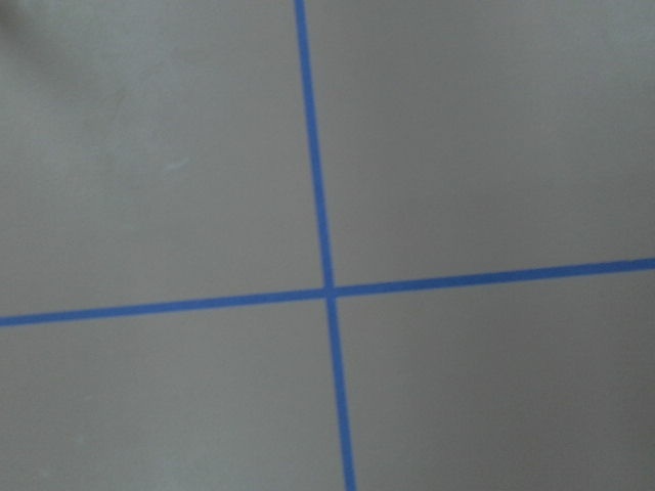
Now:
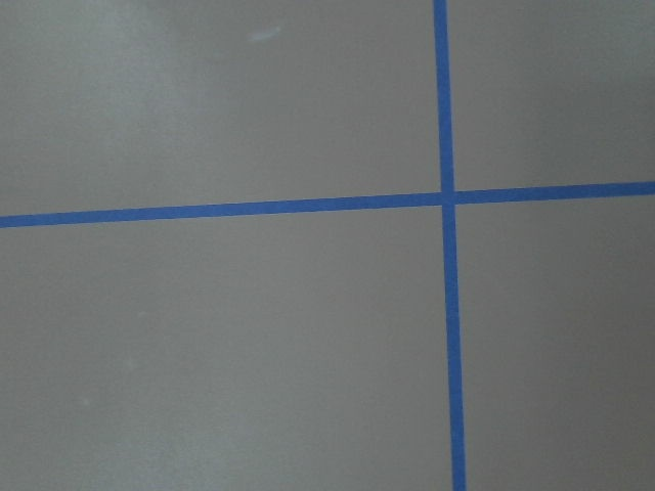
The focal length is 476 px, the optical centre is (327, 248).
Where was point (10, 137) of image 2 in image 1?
out of view
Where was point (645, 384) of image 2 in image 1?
[534, 410]
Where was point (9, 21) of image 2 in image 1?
out of view
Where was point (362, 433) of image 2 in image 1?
[301, 460]
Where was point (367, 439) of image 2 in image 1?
[305, 465]
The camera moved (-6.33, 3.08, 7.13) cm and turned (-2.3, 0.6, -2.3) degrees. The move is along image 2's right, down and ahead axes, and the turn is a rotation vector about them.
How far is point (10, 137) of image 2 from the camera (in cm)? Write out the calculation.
In image 1: out of view, so can't triangulate
Depth by eye ≈ 40.4 cm
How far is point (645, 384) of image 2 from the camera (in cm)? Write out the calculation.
In image 1: (534, 410)
Lens distortion: small
Corrected for the turn = (534, 410) rotated by (2.3, -0.6, 2.3) degrees = (519, 396)
Disparity in x = 519 - 645 = -126 px
Pixels from centre = 519 - 327 = 192 px
Depth = (focal length · move right - pixels from centre · move ahead) / disparity = (476 · (-6.33) - 192 · 7.13) / (-126) = (-3013.08 - 1368.96) / (-126) = -4382.04 / (-126) = 34.8 cm
